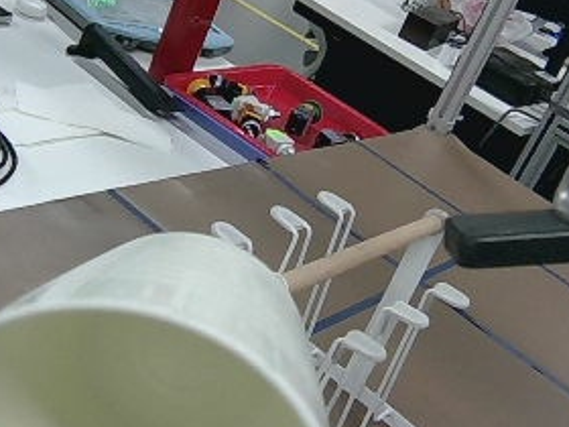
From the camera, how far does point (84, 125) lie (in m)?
1.181

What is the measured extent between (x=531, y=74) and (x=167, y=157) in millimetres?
1227

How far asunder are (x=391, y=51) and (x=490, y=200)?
33.85 inches

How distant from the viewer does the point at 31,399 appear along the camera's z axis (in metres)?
0.200

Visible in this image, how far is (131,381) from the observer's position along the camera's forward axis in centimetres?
22.3

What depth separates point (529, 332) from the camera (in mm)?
1007

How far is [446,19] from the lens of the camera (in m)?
2.285

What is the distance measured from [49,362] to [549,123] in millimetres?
1862

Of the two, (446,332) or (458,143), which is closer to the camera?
(446,332)

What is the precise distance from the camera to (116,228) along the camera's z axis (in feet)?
2.815

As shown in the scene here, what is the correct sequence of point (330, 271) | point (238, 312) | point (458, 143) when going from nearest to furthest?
1. point (238, 312)
2. point (330, 271)
3. point (458, 143)

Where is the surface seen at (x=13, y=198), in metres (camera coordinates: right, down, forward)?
(-0.282, -0.016, 0.977)

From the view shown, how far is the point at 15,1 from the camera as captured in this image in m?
1.439

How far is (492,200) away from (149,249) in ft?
3.780

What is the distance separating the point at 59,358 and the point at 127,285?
0.175 ft

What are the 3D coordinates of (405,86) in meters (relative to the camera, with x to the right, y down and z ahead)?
(0.282, -0.297, 2.189)

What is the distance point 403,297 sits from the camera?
742mm

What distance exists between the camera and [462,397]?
0.850m

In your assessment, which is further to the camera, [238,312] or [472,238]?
[472,238]

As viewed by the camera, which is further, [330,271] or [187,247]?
[330,271]

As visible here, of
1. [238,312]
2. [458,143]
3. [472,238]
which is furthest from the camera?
[458,143]

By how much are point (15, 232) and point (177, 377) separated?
598 millimetres

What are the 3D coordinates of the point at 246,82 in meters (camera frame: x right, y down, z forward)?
(-0.059, -0.207, 1.477)
